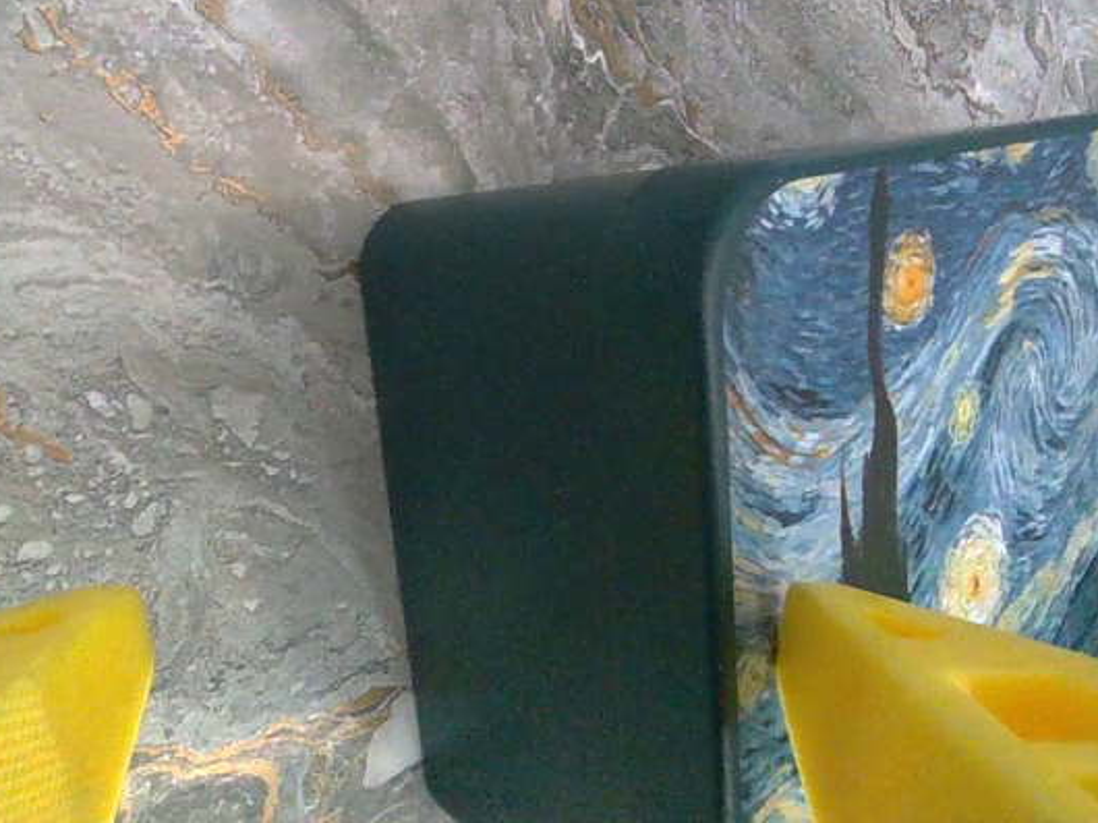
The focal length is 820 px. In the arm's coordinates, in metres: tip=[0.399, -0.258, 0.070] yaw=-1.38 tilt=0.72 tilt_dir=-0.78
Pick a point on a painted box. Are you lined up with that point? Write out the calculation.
Painted box: pixel (562, 513)
Where the gripper would land if lowered vertically: (269, 519)
Offset right in the image ~ 0.018 m
Offset up in the image ~ 0.010 m
Image right, in the arm's axes = (cos(yaw), sin(yaw)) = (cos(-1.38), sin(-1.38)) = (0.190, -0.982)
Image up, in the arm's axes = (-sin(yaw), cos(yaw)) = (0.982, 0.190)
Move = offset right * image right + offset up * image up = 0.018 * (0.190, -0.982) + 0.010 * (0.982, 0.190) = (0.013, -0.016) m
New position = tip + move = (0.399, -0.258) + (0.013, -0.016) = (0.412, -0.274) m
Length of the move = sqrt(0.013**2 + (-0.016)**2) = 0.021 m
Lined up (within 0.02 m)? 0.021 >= 0.02, so no
